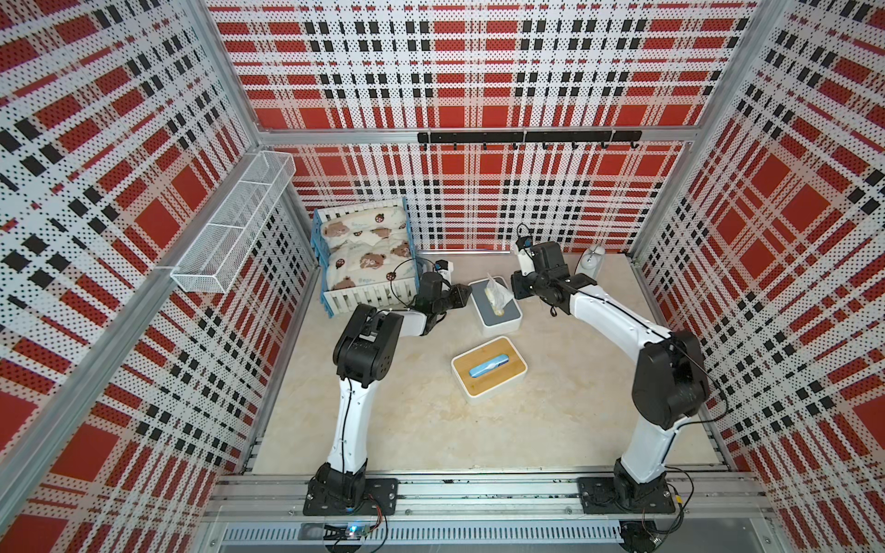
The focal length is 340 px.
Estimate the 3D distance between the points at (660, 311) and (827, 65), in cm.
71.1
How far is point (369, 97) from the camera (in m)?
0.85
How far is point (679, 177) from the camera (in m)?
1.00
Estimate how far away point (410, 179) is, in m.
1.05
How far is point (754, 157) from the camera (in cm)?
77.2
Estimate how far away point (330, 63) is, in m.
0.79
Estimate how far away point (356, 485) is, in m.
0.66
